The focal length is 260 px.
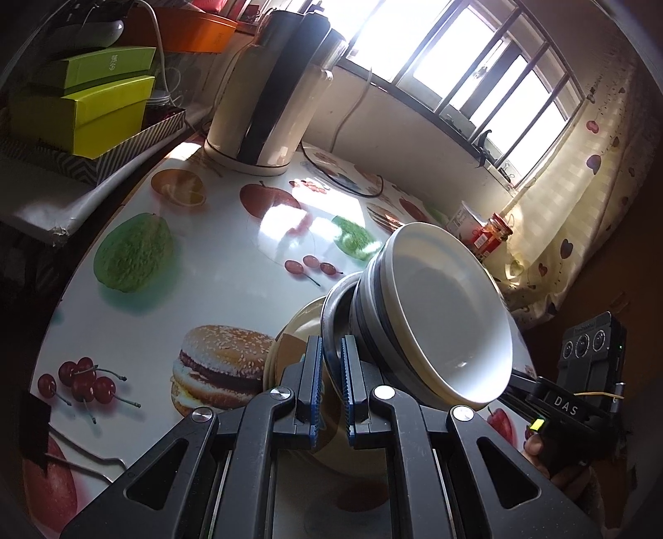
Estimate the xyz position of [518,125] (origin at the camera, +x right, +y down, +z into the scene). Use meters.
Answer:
(0.590, -0.478, 0.521)

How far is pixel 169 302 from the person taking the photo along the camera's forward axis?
16.6 cm

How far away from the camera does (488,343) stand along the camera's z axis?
141mm

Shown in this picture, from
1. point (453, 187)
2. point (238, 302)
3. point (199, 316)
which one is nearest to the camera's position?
point (199, 316)

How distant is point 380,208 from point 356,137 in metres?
0.23

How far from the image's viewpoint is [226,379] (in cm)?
15.6

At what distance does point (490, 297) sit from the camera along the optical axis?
0.15 m

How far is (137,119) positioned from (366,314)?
1.329ft

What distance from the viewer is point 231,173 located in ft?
1.01

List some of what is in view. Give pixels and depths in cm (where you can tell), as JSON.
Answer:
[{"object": "jar", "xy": [493, 232], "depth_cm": 47.9}, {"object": "metal plate", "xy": [332, 315], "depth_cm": 12.8}, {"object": "table", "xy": [232, 257], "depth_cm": 22.3}, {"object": "cup", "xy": [464, 220], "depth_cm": 55.8}, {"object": "kettle", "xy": [269, 95], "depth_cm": 23.9}, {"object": "window", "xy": [477, 71]}]

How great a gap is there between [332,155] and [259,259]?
16.27 inches

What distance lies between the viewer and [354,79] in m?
0.45

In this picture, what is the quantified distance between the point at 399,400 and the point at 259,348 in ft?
0.44

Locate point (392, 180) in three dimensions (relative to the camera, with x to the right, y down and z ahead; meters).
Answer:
(0.172, -0.267, 0.648)

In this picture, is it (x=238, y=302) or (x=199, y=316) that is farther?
(x=238, y=302)

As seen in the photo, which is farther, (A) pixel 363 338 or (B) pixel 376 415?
(A) pixel 363 338

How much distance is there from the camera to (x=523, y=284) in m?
0.65

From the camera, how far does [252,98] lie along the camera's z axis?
0.806ft
